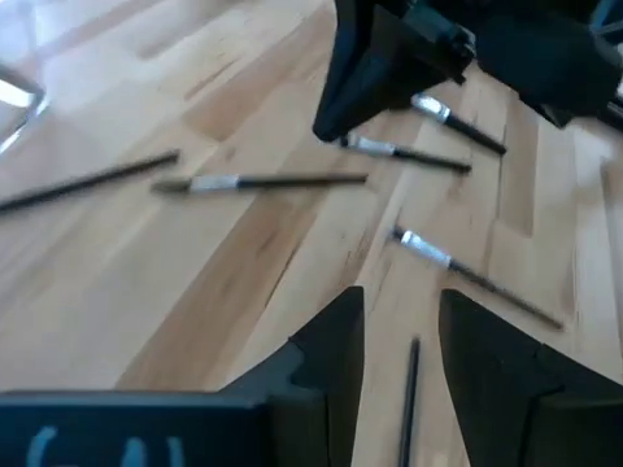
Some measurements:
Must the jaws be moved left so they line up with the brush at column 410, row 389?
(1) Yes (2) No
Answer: 2
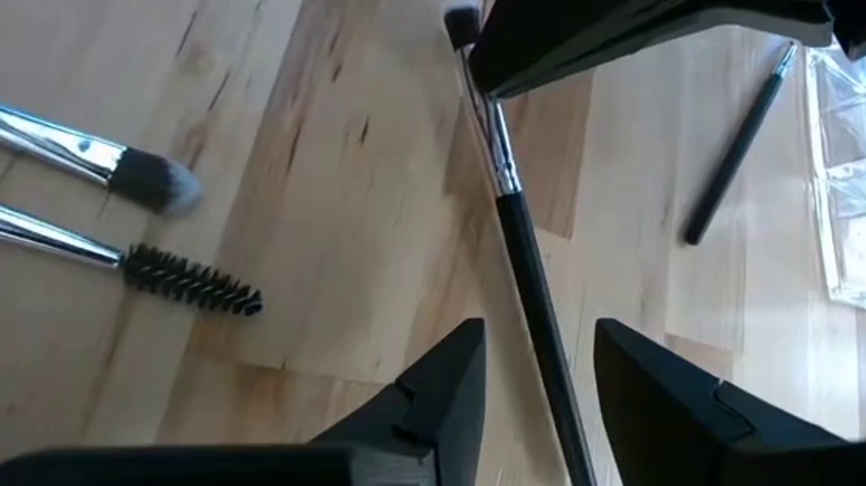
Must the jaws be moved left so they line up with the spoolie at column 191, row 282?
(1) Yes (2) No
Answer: 1
